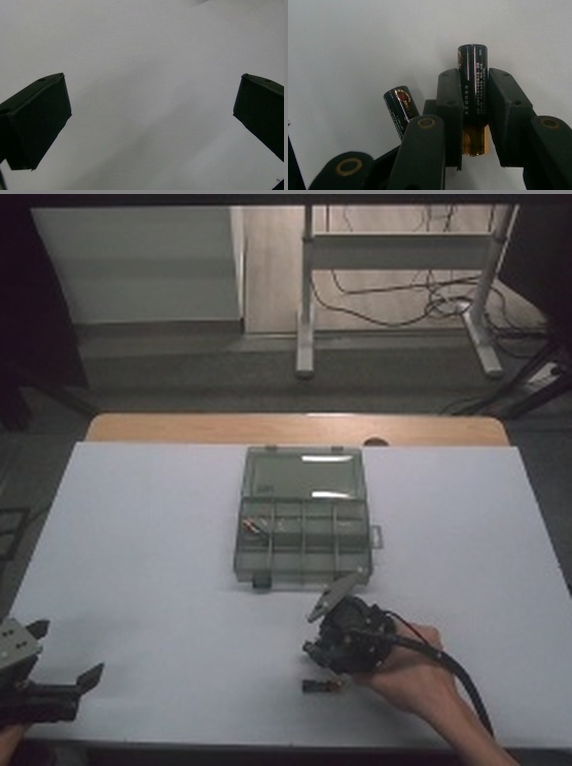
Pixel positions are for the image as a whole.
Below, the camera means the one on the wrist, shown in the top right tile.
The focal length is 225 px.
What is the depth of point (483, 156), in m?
0.12
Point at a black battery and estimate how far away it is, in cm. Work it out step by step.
Position in the image: (472, 82)
Opposite edges: (472, 44), (472, 155)
Size in pixels = 155 - 44 = 111 px
Physical size ≈ 4.7 cm
Depth = focal length · physical size / size in pixels = 225 · 4.7 / 111 = 9.5 cm
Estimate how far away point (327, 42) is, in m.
0.14
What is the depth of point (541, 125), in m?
0.07
